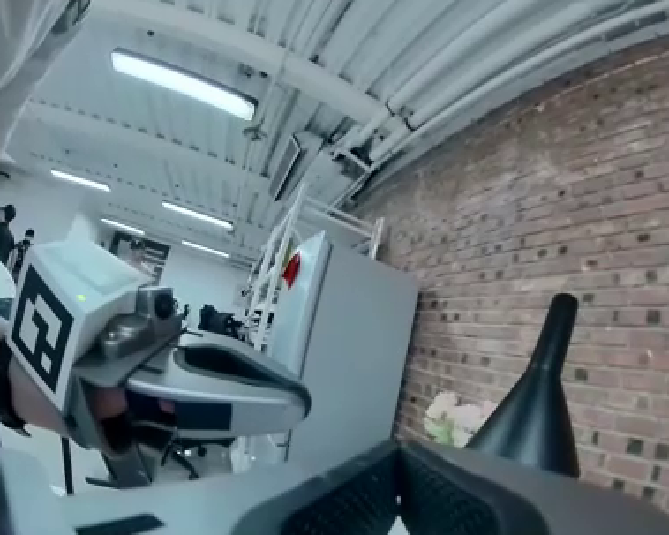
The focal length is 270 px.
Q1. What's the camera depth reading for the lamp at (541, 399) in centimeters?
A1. 21.6

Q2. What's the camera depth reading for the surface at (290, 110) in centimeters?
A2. 235.6

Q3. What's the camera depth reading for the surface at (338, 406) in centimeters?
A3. 100.4

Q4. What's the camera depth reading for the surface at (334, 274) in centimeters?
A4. 108.5

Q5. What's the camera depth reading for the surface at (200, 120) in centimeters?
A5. 277.7

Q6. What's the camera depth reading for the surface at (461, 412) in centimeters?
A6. 44.3

